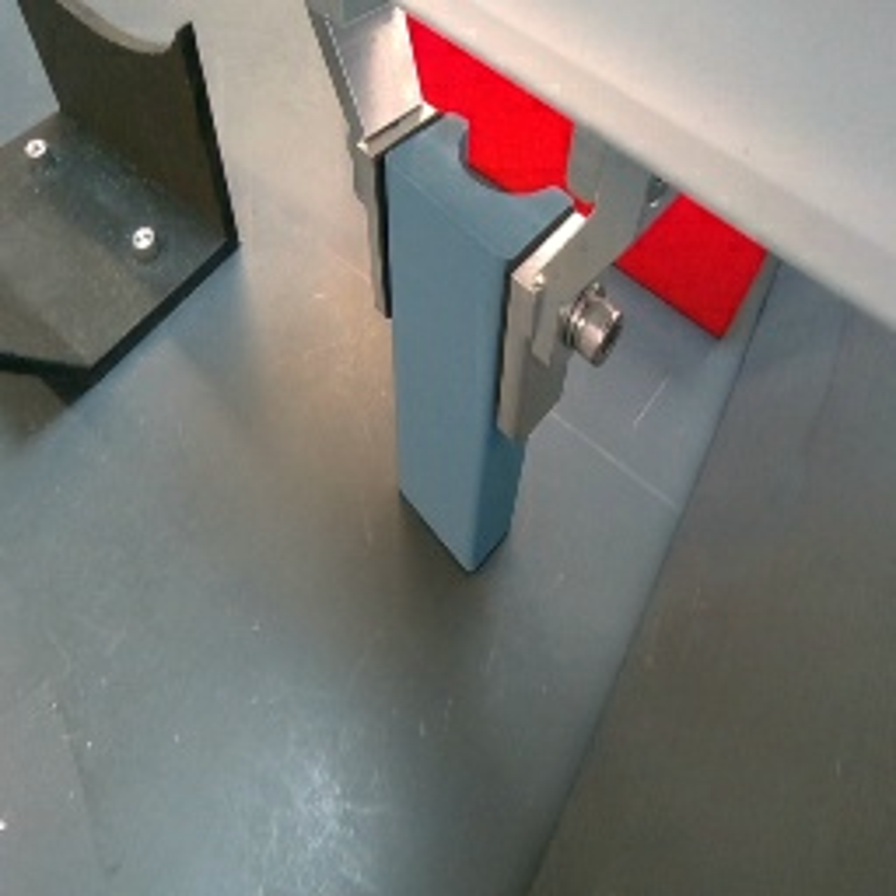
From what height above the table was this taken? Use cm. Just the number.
17.5
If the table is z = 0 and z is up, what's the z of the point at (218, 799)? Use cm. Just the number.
0.0
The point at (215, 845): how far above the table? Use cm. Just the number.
0.0
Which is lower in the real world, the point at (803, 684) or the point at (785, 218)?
point at (803, 684)
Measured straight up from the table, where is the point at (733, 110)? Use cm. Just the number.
14.1
